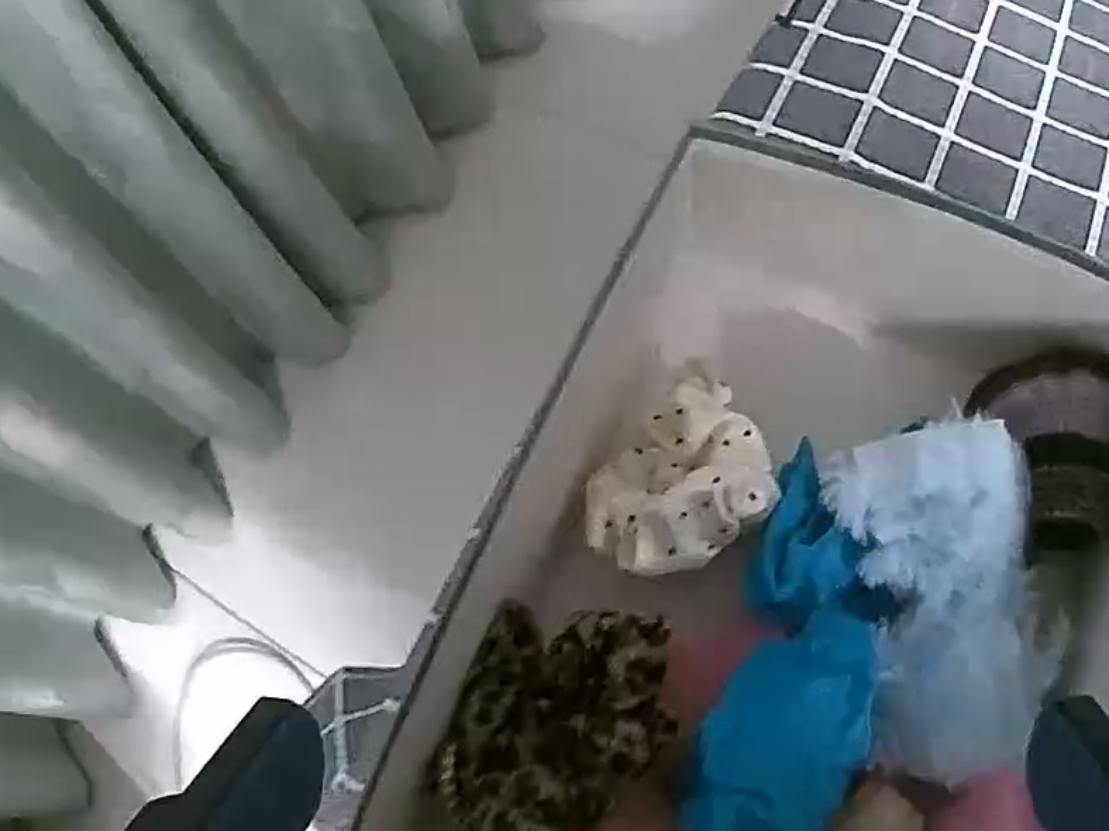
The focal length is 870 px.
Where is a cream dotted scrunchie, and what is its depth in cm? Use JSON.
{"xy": [681, 489], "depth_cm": 27.8}
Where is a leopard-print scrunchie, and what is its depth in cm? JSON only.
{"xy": [555, 754], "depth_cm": 25.4}
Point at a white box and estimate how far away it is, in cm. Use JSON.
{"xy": [806, 220], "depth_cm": 31.2}
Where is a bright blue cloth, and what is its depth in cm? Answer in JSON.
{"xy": [778, 740], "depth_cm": 23.5}
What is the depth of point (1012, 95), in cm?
40.3
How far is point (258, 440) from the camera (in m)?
0.915
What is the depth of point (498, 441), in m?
0.940
